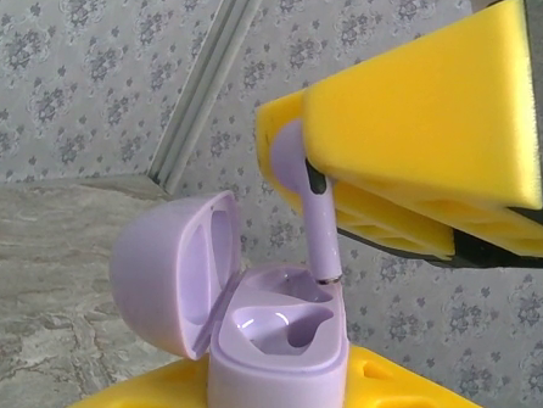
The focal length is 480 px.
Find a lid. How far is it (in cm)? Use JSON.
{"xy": [177, 256], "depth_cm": 6.4}
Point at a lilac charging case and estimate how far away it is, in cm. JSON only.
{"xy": [272, 325], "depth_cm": 7.0}
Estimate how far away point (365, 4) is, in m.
0.66
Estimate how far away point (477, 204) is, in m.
0.08
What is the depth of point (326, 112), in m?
0.07
